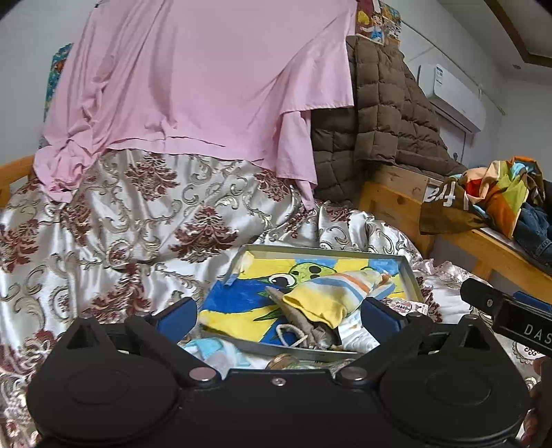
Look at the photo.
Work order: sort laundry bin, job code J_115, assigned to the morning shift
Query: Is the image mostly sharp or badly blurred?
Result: Mostly sharp
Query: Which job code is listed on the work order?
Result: J_115
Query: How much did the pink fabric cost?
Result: The photo can't show what the pink fabric cost.
Query: Length of the straight line joining the point at (303, 374) and the point @ (408, 273), in cm? Round it. Answer in a sentence.
Result: The distance separating the point at (303, 374) and the point @ (408, 273) is roughly 48 cm.
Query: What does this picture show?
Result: A black gripper reaches toward a blue and yellow box holding crumpled fabric, set on a patterned cover, with more cloths draped behind it.
